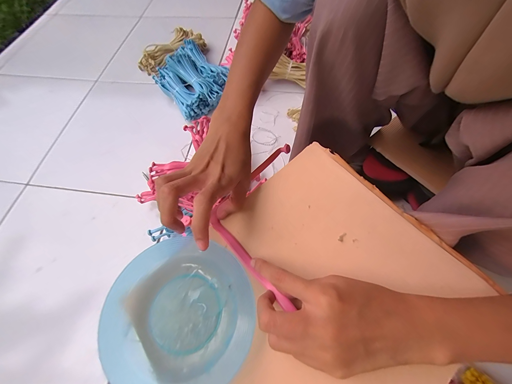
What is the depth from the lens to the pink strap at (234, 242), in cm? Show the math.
Edges: (285, 144), (292, 311)
Real size across the line of sight ≈ 19.6 cm
Apparent size = sqrt((292 - 285)^2 + (311 - 144)^2) = 167 px
Focal length ≈ 230 px
Distance from the camera = focal length * real size / apparent size = 230 * 19.6 / 167 = 27.0 cm
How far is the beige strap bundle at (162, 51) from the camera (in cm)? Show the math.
Edges: (137, 66), (203, 38)
Real size across the line of sight ≈ 23.5 cm
Apparent size = sqrt((203 - 137)^2 + (66 - 38)^2) = 72 px
Distance from the camera = focal length * real size / apparent size = 230 * 23.5 / 72 = 75.1 cm
